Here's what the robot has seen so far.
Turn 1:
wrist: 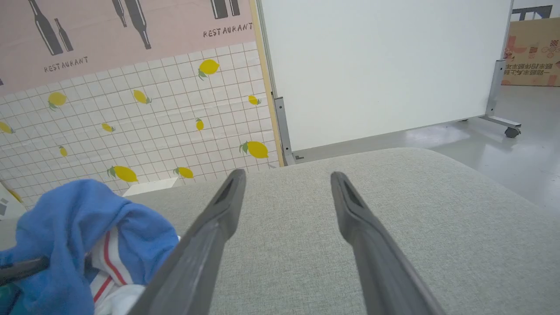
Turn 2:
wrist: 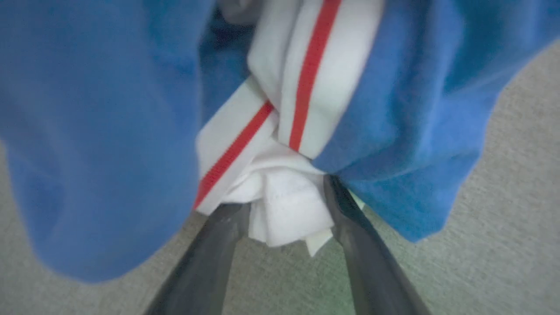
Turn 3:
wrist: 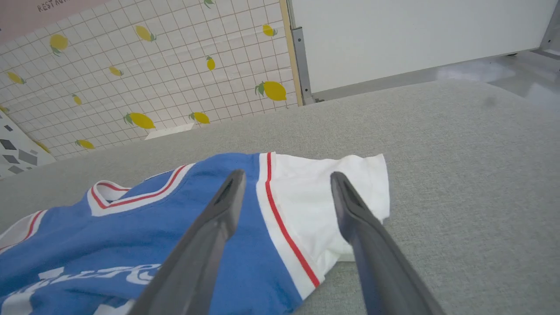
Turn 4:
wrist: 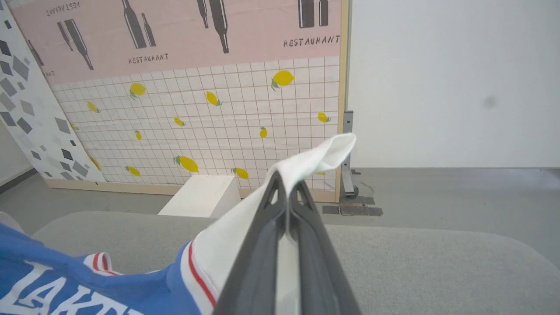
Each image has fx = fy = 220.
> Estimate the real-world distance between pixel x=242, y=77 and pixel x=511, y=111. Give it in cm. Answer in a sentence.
The distance of pixel x=242, y=77 from pixel x=511, y=111 is about 104.6 cm.
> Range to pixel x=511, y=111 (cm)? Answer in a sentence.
The range from the camera to pixel x=511, y=111 is 80.6 cm.
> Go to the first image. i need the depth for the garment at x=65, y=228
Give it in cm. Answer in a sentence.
From the lens, the garment at x=65, y=228 is about 17.6 cm away.
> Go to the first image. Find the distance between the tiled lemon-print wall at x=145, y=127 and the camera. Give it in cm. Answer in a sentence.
Measured from the camera, the tiled lemon-print wall at x=145, y=127 is 84.4 cm away.
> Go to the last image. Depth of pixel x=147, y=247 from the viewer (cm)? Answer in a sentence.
The estimated depth of pixel x=147, y=247 from the camera is 40.7 cm.
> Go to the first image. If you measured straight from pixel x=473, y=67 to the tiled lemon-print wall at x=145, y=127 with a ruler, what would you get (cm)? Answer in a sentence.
A string stretched from pixel x=473, y=67 to the tiled lemon-print wall at x=145, y=127 would measure 153.4 cm.
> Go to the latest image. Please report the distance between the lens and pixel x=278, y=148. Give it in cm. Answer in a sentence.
The depth of pixel x=278, y=148 is 87.1 cm.
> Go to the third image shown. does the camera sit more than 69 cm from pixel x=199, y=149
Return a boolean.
false
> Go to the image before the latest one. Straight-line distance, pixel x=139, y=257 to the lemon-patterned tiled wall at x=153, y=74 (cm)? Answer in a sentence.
The actual distance between pixel x=139, y=257 and the lemon-patterned tiled wall at x=153, y=74 is close to 81.3 cm.
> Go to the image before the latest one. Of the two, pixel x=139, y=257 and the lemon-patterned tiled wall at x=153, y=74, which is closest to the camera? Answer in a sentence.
Between pixel x=139, y=257 and the lemon-patterned tiled wall at x=153, y=74, the one that comes first in depth is pixel x=139, y=257.
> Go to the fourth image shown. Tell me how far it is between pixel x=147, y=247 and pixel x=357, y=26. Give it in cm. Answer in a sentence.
As the crow flies, pixel x=147, y=247 to pixel x=357, y=26 is 90.0 cm.
